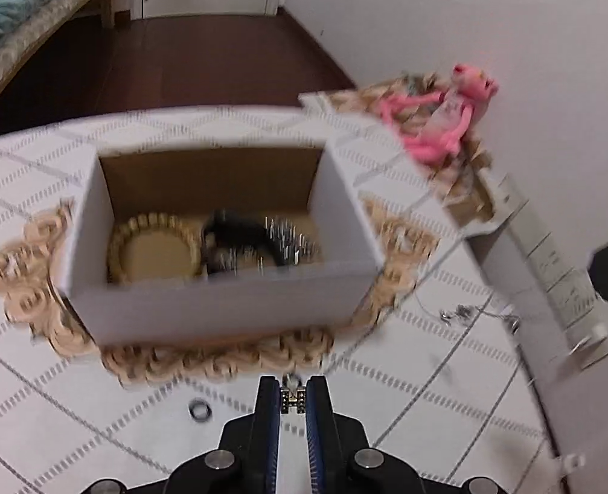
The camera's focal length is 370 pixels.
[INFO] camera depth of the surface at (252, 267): 27.7 centimetres
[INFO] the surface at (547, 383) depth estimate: 64.3 centimetres
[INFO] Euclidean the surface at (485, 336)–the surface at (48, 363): 34.0 centimetres
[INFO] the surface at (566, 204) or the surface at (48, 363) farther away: the surface at (566, 204)
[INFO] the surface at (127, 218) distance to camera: 28.3 centimetres
